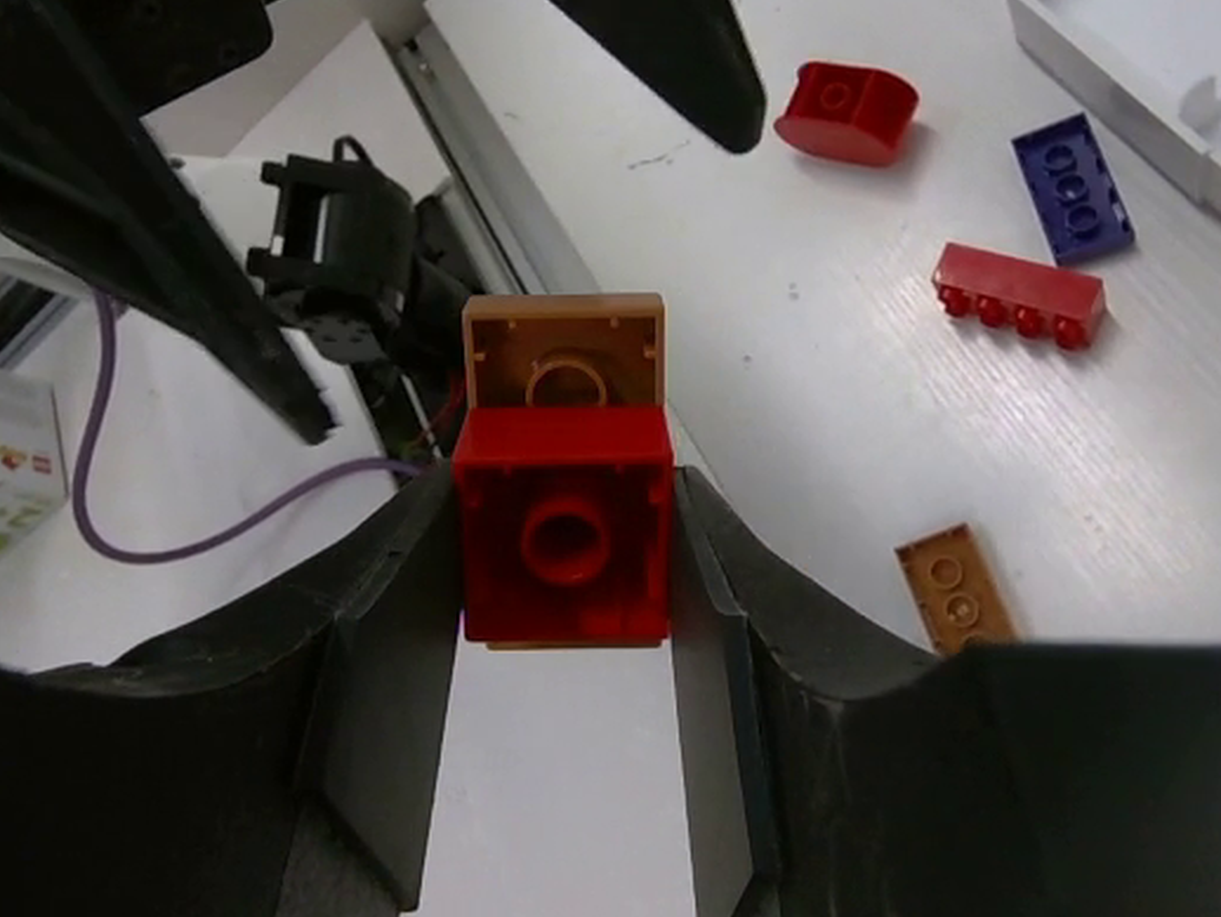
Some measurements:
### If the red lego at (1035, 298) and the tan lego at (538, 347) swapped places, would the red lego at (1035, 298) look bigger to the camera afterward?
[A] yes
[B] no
A

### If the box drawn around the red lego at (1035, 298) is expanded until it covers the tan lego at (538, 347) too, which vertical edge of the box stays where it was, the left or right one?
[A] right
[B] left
A

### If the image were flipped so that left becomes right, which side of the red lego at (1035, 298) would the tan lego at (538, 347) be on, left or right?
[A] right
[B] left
A

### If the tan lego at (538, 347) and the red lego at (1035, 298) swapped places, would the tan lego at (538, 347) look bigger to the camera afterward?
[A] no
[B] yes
A

